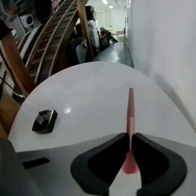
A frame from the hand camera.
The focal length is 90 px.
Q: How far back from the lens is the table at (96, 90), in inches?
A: 12.5 inches.
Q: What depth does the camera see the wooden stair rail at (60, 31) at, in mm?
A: The camera is 1659 millimetres from the wooden stair rail at (60, 31).
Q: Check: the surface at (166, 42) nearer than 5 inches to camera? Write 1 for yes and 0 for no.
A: 0
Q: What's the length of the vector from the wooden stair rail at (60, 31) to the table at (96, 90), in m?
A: Straight line: 2.057 metres.
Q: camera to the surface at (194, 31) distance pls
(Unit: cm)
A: 8.3 centimetres from the camera.
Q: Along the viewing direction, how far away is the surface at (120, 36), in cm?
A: Somewhere near 368.2 centimetres.
